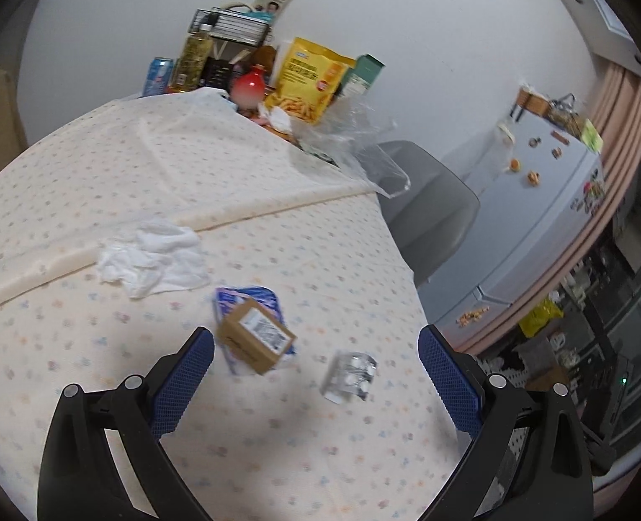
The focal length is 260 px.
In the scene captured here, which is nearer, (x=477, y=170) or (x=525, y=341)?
(x=477, y=170)

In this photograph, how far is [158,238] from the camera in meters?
0.173

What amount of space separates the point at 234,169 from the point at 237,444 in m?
0.372

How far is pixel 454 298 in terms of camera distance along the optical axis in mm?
1103

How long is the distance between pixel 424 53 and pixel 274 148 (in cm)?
83.5

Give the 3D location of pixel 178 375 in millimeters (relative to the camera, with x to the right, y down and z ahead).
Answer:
(-49, 40, 74)

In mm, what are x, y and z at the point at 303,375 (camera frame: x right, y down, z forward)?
(-14, 98, 205)

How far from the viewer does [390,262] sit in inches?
16.23

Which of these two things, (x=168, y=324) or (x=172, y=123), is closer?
(x=168, y=324)

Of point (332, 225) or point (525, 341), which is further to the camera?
point (525, 341)

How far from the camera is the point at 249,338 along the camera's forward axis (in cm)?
15.5

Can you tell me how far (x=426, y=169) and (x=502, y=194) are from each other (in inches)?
19.31

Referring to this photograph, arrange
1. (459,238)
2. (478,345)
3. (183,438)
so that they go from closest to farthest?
(183,438) < (459,238) < (478,345)

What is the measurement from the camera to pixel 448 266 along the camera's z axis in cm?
117.3

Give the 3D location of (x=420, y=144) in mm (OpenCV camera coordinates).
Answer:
(461, -527, 1027)

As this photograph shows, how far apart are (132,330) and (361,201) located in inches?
19.08

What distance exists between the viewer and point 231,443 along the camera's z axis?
0.138 m

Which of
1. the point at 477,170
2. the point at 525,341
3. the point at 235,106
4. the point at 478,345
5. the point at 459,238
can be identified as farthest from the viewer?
the point at 525,341

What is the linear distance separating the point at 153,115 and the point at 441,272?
4.278 feet

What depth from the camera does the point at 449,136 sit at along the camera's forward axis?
1004mm

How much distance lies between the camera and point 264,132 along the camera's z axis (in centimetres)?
48.0

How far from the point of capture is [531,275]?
0.963 m

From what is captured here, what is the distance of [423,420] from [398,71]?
43.41 inches
